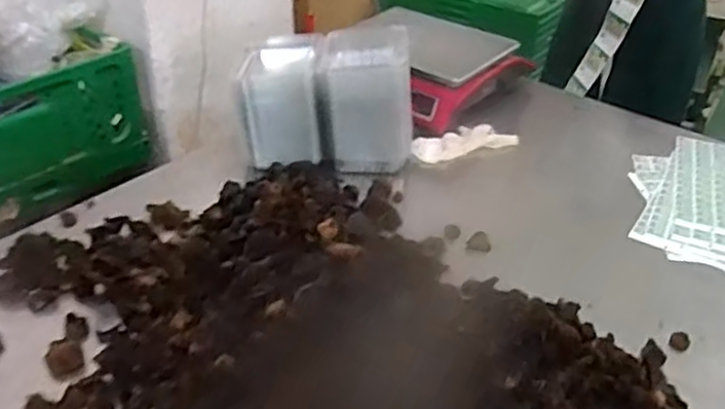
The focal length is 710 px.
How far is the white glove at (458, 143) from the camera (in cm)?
124.0
